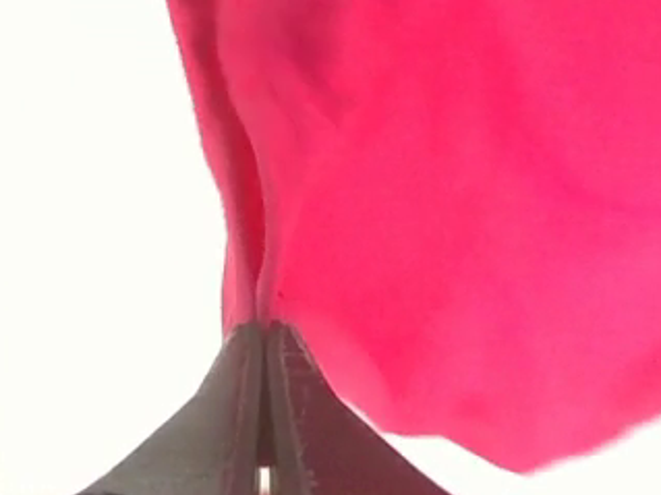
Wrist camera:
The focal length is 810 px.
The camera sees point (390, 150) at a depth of 11.2 in.
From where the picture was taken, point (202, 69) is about 9.4 in away.
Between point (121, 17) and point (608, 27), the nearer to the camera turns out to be point (121, 17).
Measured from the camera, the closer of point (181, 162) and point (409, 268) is point (181, 162).
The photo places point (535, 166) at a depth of 11.7 in.
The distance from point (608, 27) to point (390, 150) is 3.1 in.
